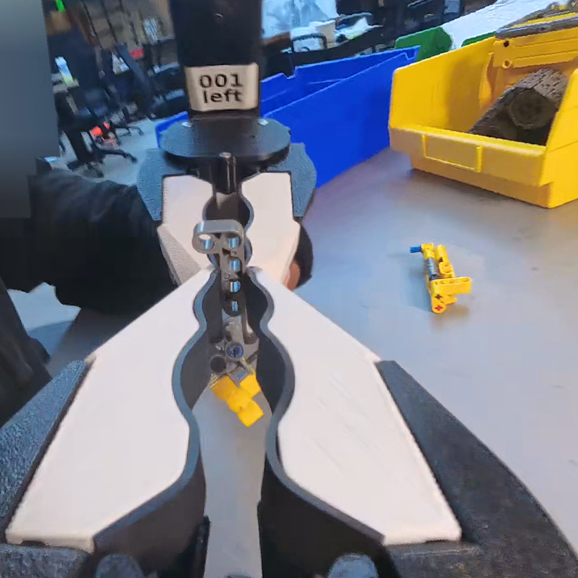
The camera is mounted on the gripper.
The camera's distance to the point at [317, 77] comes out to 72.9 cm.
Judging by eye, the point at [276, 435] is 7.7 cm from the camera.
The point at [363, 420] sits 8.2 cm from the camera.
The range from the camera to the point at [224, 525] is 19.7 cm.
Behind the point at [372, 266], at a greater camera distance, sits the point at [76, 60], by 374.5 cm.
